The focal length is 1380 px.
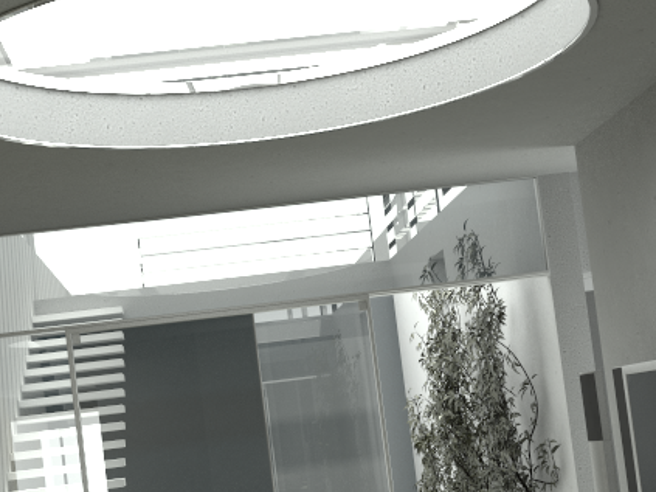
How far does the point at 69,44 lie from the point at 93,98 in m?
0.64

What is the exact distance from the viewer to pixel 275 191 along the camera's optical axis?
25.5ft

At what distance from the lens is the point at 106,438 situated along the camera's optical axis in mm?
7873

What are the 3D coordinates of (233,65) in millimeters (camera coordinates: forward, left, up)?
(6108, 417, 784)

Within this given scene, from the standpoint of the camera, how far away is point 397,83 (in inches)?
245

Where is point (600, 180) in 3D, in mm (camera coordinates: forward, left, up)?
(7158, -1397, 328)

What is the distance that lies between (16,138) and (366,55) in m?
1.60

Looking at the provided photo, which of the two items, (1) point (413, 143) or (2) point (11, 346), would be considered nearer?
(1) point (413, 143)

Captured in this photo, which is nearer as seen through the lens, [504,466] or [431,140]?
[431,140]

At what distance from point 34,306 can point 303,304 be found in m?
1.57

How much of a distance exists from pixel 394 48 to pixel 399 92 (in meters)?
0.19

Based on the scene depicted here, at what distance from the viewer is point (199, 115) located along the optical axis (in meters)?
6.31

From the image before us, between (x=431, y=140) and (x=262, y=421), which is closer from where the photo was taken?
(x=431, y=140)

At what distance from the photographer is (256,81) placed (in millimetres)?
6366

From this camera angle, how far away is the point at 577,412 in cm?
820

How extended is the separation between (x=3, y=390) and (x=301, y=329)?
177 centimetres

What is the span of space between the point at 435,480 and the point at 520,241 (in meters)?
2.50

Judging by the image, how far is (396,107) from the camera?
622 centimetres

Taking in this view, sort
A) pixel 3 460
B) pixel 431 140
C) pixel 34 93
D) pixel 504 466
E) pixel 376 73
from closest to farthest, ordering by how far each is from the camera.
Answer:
pixel 34 93, pixel 376 73, pixel 431 140, pixel 3 460, pixel 504 466

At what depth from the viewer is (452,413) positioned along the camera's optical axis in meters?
9.60

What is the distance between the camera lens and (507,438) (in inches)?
327

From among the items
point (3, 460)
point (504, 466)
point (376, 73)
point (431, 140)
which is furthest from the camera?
point (504, 466)

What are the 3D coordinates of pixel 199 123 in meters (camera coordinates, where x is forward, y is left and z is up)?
(6.31, 0.59, 0.55)
